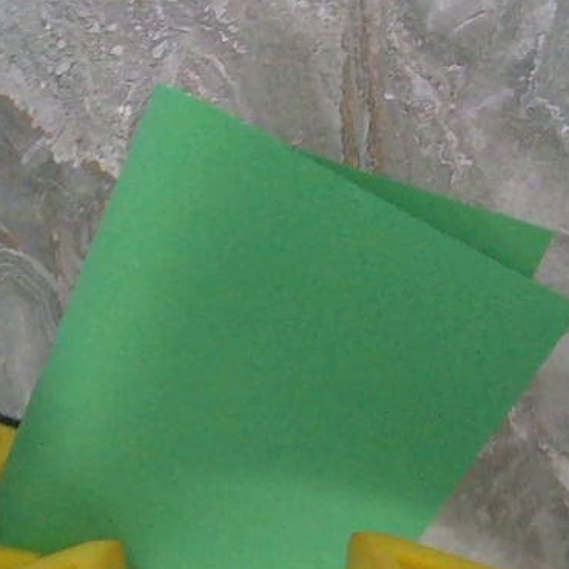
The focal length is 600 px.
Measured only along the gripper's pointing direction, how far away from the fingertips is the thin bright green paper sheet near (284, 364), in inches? 1.2 inches
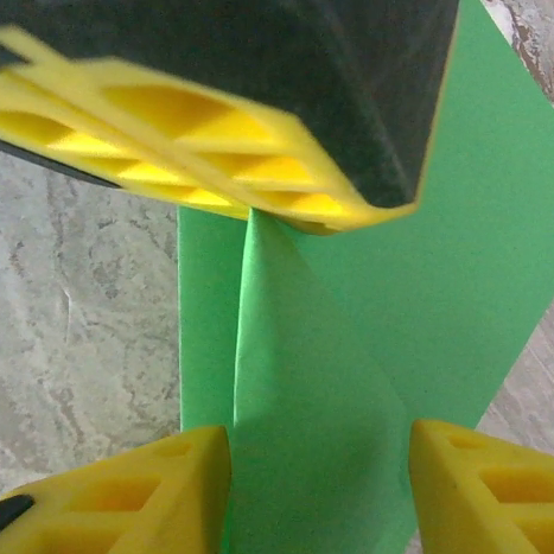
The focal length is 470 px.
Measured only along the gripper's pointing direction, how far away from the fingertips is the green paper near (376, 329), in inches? 1.1 inches
